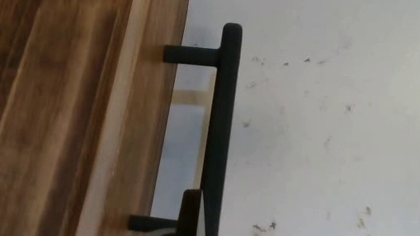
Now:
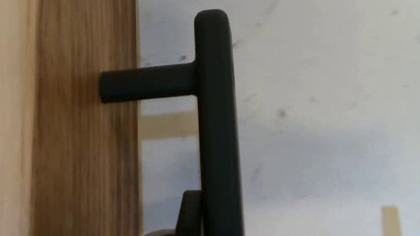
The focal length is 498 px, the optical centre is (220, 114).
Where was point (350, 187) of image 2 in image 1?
[387, 158]
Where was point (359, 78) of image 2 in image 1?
[401, 96]
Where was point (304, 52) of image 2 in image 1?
[367, 74]
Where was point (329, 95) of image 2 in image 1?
[381, 102]
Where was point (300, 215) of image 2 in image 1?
[353, 170]
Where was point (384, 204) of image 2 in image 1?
[408, 172]
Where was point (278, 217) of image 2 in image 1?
[338, 169]
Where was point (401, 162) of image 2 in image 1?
out of view
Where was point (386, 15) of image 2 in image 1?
out of view
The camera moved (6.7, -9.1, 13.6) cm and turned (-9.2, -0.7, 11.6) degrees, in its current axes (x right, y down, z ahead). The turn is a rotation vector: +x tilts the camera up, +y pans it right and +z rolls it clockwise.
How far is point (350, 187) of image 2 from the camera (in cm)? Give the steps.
In image 1: (387, 158)
Lens distortion: small
With the camera's turn undone = (387, 158) rotated by (9.2, 0.7, -11.6) degrees = (392, 43)
Parallax in y = 43 − 187 = -144 px
Pixels from centre = 43 − 114 = -71 px
Depth = (focal length × move down − pixels from centre × move ahead) / parallax = (498 × (-9.1) − (-71) × 13.6) / (-144) = (-4531.8 − (-965.6)) / (-144) = -3566.2 / (-144) = 24.8 cm
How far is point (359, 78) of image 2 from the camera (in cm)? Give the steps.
In image 1: (401, 96)
Lens distortion: small
With the camera's turn undone = (401, 96) rotated by (9.2, 0.7, -11.6) degrees = (397, -23)
Parallax in y = -23 − 78 = -101 px
Pixels from centre = -23 − 114 = -137 px
Depth = (focal length × move down − pixels from centre × move ahead) / parallax = (498 × (-9.1) − (-137) × 13.6) / (-101) = (-4531.8 − (-1863.2)) / (-101) = -2668.6 / (-101) = 26.4 cm
